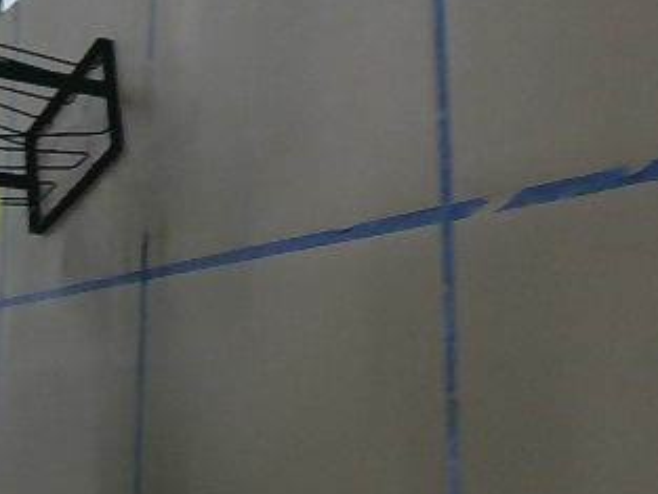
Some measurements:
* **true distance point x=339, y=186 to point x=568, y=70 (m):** 0.198
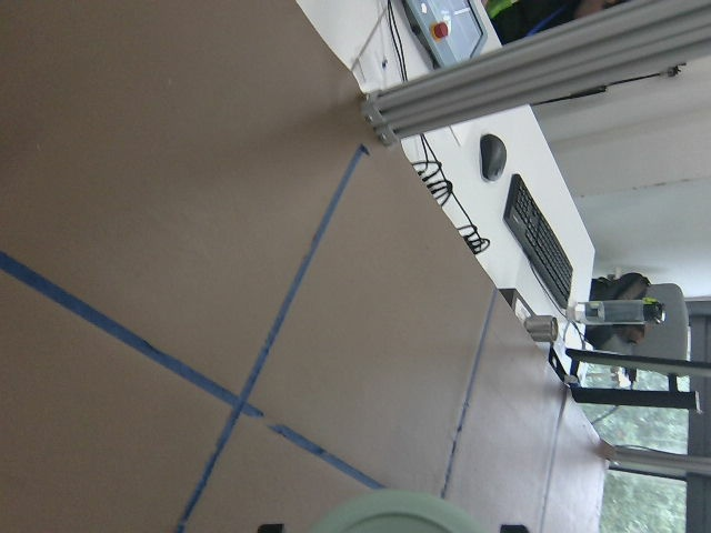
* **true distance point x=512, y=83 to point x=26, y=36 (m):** 0.432
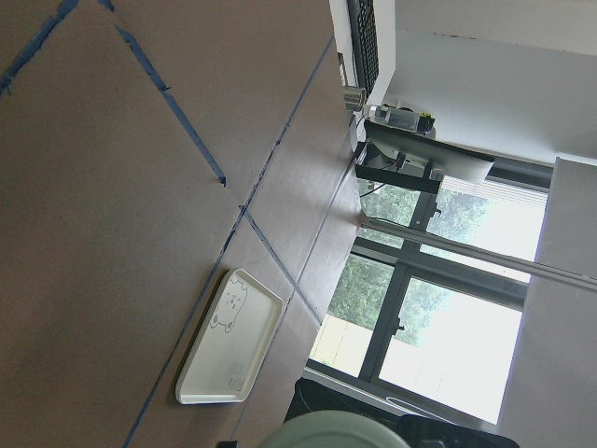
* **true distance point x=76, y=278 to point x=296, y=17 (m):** 0.503
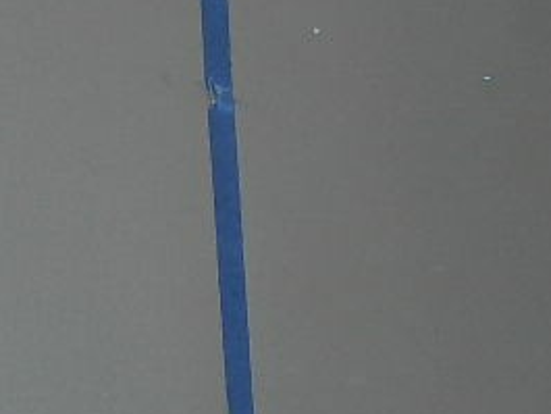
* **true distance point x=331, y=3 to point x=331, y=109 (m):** 0.039
